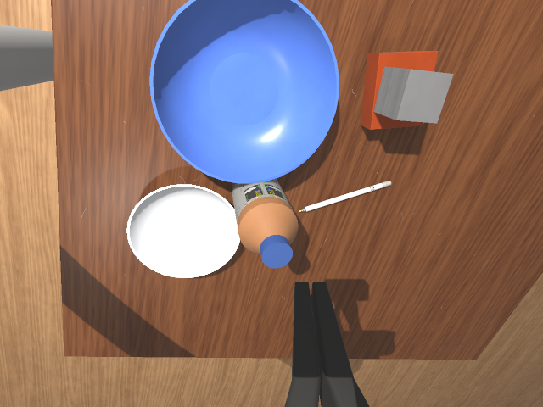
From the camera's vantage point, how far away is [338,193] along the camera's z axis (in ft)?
1.471

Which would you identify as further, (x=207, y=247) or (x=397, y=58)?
(x=207, y=247)

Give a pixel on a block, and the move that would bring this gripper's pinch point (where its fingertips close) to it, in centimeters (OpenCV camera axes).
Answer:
[412, 94], offset (13.6, -14.3, 22.2)

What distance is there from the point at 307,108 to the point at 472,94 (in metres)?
0.241

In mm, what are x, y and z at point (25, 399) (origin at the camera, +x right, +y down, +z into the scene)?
(-1282, 1022, 1576)

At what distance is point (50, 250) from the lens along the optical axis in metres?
1.233

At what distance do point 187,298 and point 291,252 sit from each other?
27.0cm

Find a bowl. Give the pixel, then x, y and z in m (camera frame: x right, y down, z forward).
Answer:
[244,86], at (-0.031, -0.137, 0.355)

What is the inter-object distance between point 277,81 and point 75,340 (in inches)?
19.60

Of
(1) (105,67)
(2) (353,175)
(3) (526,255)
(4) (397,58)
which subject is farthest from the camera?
(3) (526,255)

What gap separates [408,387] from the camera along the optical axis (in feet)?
7.234

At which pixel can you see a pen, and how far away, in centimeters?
(346,196), 44.5 centimeters

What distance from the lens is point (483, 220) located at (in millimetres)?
525

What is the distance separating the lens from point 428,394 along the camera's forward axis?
90.85 inches

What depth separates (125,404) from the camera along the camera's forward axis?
173.2cm

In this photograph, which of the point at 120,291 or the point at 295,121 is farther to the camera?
the point at 120,291

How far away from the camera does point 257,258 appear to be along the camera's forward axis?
47.4 cm

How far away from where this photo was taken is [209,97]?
1.157 feet

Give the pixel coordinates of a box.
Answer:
(375, 80)

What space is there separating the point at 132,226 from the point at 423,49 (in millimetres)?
429

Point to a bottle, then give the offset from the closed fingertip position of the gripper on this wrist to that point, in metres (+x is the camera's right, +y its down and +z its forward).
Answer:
(265,221), offset (-0.018, -0.012, 0.209)

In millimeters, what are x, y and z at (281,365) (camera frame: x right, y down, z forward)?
(59, 976, 1828)
